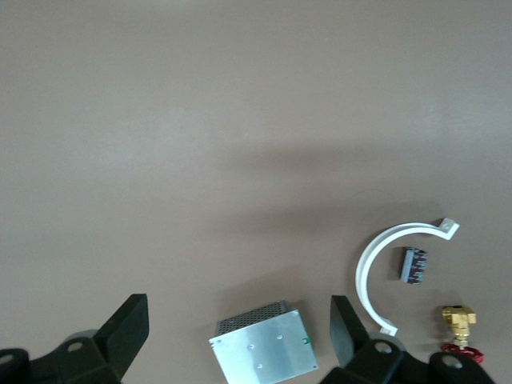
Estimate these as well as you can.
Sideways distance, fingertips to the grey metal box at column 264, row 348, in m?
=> Maybe 0.018 meters right.
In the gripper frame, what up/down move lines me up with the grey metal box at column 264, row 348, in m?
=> You'd move 0.174 meters down.
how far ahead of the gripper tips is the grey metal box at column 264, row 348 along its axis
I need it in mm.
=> 252 millimeters more.
